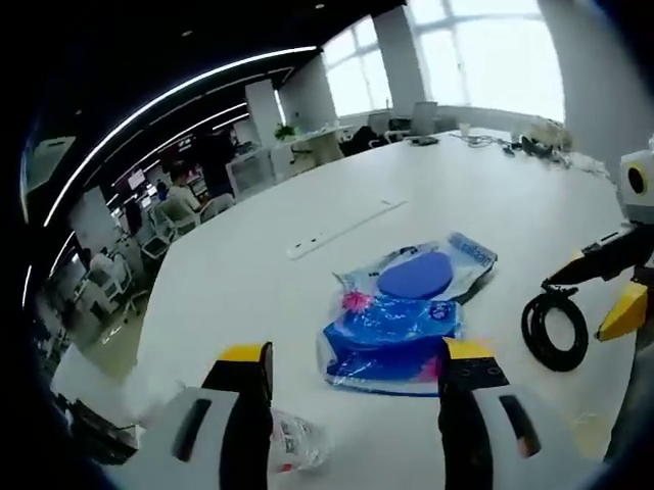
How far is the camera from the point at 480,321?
213 mm

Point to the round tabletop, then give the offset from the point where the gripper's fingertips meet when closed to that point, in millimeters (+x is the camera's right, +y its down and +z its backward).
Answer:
(307, 195), offset (-131, -231, -545)

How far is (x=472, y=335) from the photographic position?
203mm

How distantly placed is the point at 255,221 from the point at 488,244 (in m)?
0.607

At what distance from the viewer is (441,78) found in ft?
5.790

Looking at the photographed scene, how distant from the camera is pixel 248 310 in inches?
12.50

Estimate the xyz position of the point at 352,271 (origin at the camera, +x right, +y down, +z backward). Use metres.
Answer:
(0.005, 0.030, -0.340)

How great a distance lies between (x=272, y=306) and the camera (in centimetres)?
31.5

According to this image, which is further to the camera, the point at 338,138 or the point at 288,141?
the point at 288,141

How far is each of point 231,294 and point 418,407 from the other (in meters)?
0.358

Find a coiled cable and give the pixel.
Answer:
(555, 330)

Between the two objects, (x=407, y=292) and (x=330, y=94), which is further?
(x=330, y=94)

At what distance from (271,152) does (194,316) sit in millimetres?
1657

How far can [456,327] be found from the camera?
0.555ft

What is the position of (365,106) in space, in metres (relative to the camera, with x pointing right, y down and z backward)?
(0.287, -2.522, -3.142)

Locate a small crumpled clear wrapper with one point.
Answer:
(295,440)

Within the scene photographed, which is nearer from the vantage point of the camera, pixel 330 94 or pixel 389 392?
pixel 389 392

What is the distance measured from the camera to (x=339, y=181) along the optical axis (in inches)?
27.98

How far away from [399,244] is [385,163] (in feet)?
1.718

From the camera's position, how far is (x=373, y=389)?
0.186 m
